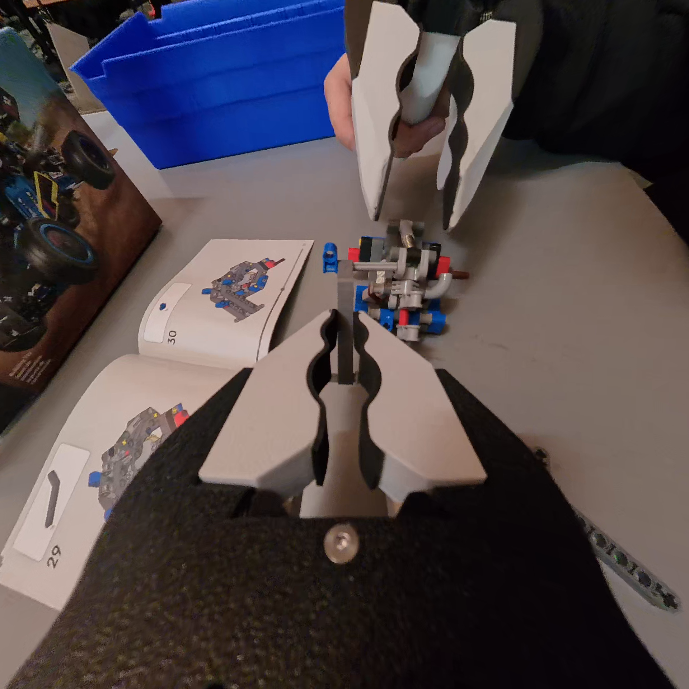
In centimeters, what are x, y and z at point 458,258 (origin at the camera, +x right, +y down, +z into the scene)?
(8.8, -6.6, 22.2)

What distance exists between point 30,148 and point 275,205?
0.172 m

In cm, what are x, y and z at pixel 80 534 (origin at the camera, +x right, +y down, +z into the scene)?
(-13.7, 9.9, 15.0)

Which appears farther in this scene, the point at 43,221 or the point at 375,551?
the point at 43,221

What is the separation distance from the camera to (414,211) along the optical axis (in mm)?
258

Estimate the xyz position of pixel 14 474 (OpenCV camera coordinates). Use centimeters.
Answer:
(-20.6, 8.1, 18.1)

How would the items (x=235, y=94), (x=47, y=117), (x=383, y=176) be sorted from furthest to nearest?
(x=235, y=94), (x=47, y=117), (x=383, y=176)

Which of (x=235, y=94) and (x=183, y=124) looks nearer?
(x=235, y=94)

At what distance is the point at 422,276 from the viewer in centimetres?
15.8

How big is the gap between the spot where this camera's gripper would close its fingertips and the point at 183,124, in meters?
0.340

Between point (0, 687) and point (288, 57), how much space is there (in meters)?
0.466

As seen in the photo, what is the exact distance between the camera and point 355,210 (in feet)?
0.887

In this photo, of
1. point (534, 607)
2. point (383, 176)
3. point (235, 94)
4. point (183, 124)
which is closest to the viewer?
point (534, 607)

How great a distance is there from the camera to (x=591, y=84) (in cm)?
21.6

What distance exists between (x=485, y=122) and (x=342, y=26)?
234mm

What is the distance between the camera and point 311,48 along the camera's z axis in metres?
0.274

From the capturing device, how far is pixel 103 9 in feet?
6.734

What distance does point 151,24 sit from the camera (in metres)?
0.386

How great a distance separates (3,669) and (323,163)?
418 mm

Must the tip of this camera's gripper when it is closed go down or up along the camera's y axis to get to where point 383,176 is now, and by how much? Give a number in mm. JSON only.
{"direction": "up", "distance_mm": 65}

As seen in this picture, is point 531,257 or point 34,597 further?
point 531,257

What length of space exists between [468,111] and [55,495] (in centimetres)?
29.2

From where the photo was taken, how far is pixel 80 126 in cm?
21.9

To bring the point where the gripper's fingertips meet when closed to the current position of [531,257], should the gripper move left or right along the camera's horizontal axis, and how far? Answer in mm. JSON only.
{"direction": "right", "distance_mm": 137}

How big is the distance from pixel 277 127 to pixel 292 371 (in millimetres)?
359

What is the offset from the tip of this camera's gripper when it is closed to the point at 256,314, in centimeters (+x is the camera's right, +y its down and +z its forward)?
(-6.2, -0.7, 5.2)

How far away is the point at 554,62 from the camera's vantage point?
210 mm
